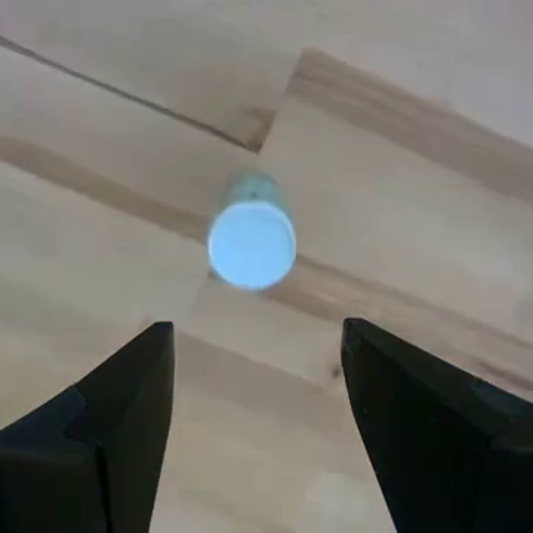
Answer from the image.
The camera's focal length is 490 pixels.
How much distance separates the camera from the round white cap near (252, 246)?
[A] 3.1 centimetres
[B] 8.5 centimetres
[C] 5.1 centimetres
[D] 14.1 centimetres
D
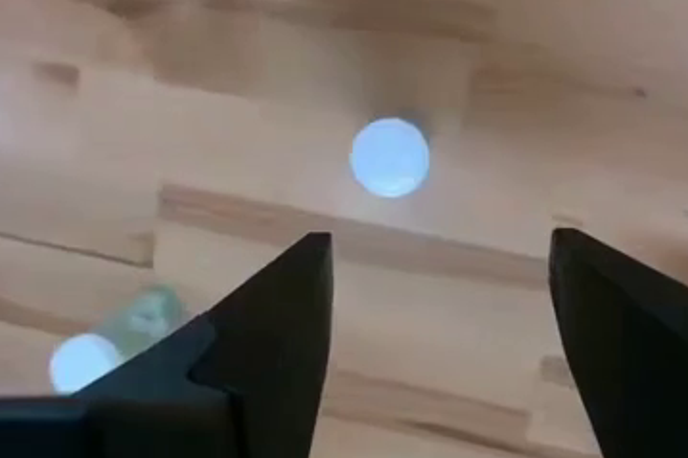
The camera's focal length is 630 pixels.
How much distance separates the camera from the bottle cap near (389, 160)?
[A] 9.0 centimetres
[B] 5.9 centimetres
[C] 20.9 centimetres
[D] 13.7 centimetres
C
